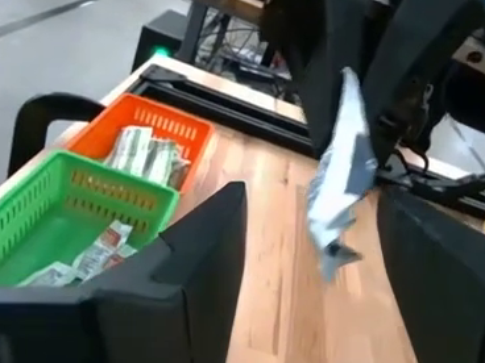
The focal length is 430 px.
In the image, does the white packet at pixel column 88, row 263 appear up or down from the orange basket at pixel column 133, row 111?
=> down
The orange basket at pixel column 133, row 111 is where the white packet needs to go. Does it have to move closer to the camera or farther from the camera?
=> farther
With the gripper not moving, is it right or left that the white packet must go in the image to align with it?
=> right
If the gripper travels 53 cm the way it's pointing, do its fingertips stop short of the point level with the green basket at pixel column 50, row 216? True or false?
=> False.
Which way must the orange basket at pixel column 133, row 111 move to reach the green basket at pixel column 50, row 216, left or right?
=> left
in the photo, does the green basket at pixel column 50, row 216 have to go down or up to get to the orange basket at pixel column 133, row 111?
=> up
